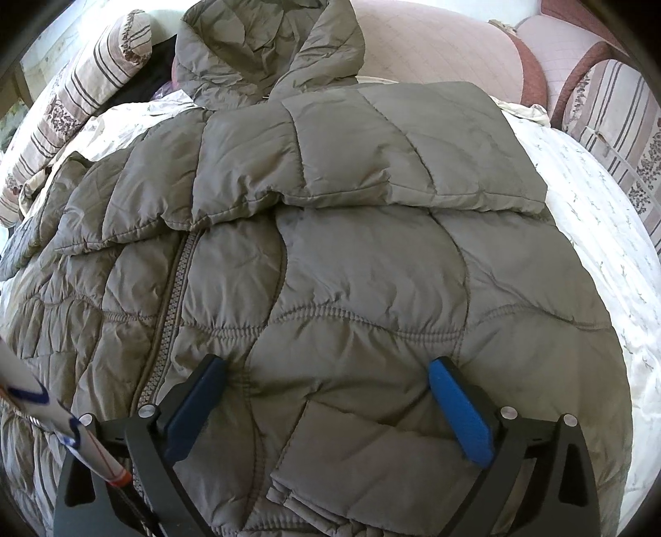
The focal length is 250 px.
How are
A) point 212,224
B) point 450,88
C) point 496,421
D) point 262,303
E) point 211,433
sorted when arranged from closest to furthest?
point 496,421, point 211,433, point 262,303, point 212,224, point 450,88

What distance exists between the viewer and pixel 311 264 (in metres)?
0.115

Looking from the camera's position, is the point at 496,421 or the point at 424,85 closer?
the point at 496,421

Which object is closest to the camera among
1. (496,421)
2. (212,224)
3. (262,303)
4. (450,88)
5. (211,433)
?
(496,421)

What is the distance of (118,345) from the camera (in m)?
0.097

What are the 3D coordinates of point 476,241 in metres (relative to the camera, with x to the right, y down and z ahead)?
(0.080, -0.023, 0.116)

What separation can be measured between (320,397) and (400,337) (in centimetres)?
3.8

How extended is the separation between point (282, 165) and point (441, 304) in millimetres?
102

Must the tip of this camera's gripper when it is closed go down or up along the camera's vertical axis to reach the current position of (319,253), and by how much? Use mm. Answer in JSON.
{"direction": "up", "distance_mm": 51}

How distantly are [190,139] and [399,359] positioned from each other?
172 mm

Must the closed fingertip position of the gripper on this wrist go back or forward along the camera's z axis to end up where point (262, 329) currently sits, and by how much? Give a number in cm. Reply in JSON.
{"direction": "back", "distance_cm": 2.7}

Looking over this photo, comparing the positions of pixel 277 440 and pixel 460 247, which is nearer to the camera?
pixel 277 440

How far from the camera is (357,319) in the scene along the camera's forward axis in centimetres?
10.0

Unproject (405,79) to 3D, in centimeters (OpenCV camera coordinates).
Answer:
(14.1, -36.2, 32.3)

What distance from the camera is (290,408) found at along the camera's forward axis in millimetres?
86

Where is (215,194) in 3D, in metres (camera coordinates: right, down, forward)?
(-0.062, -0.050, 0.125)

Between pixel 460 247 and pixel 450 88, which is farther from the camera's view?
pixel 450 88

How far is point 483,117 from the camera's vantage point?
146 millimetres

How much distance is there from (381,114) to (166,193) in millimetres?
158

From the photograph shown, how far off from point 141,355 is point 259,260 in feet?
0.257

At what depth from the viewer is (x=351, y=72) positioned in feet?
0.835

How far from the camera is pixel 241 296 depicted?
11.1 cm

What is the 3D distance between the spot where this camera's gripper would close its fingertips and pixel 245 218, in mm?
86

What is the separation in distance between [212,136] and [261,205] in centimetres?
6.3

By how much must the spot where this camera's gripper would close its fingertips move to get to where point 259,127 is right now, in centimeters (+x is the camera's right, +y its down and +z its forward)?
(-4.2, -13.2, 0.0)

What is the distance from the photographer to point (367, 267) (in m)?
0.111

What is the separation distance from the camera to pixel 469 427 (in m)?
0.062
